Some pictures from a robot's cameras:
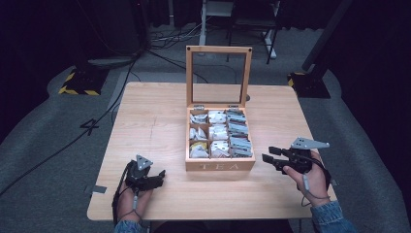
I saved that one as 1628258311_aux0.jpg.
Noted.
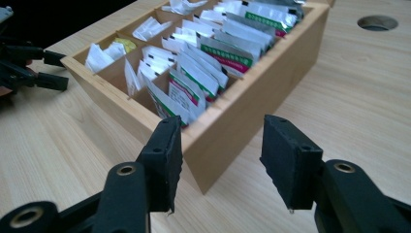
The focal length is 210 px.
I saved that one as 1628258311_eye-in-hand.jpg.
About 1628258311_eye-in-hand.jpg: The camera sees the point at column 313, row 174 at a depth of 72mm.
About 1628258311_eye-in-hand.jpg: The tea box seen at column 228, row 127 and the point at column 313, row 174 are 101mm apart.
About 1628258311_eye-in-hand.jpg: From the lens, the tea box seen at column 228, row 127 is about 171mm away.
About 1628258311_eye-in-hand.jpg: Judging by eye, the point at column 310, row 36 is 223mm from the camera.
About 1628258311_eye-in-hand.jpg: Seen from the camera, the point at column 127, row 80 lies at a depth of 237mm.
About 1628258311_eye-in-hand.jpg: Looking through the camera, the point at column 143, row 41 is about 253mm away.
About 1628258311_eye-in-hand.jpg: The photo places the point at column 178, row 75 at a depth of 194mm.
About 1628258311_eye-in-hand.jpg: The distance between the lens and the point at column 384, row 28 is 313mm.
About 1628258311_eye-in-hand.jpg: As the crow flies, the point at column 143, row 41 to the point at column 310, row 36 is 190mm.
